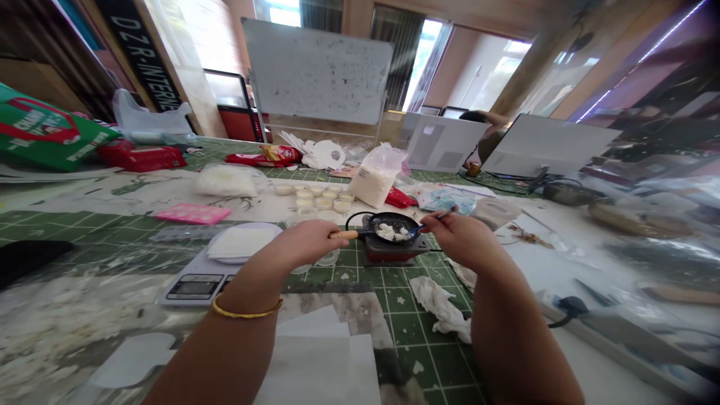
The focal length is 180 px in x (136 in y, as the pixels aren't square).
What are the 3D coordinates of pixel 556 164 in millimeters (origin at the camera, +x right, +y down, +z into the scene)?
(1024, -276, 932)

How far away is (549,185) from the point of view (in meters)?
0.878

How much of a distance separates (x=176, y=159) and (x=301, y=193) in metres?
0.536

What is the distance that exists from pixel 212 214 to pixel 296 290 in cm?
33.4

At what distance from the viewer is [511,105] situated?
1.919 m

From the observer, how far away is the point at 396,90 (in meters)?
2.067

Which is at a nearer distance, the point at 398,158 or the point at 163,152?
the point at 398,158

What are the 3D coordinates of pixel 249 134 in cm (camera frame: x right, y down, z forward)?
(-166.3, -134.0, 256.8)

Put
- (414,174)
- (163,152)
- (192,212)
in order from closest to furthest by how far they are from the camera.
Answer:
(192,212)
(163,152)
(414,174)

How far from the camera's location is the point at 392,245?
0.323 m

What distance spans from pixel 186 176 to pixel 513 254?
1042 mm

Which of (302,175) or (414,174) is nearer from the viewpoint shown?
(302,175)

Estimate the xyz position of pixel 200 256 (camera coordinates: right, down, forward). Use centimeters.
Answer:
(-28.5, 12.2, 30.8)

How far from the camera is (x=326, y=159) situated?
84.2cm

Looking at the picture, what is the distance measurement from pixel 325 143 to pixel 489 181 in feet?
3.141

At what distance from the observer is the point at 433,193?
1.933 ft

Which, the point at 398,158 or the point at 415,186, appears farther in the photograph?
the point at 415,186

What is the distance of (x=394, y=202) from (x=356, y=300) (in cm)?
38.3

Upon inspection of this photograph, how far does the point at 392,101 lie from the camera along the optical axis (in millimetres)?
2240

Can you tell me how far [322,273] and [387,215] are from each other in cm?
20.1

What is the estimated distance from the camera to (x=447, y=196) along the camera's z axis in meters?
0.559

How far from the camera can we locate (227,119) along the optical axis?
2520 millimetres

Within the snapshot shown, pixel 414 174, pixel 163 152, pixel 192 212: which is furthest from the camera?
pixel 414 174
